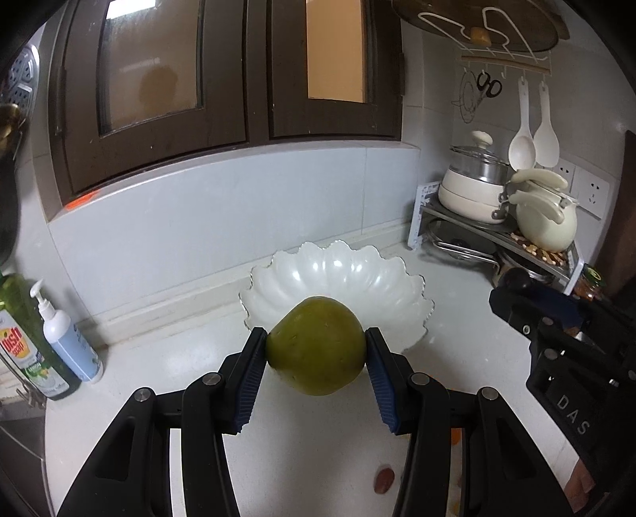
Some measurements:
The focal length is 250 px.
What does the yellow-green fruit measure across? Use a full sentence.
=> The yellow-green fruit is roughly 4.2 centimetres across.
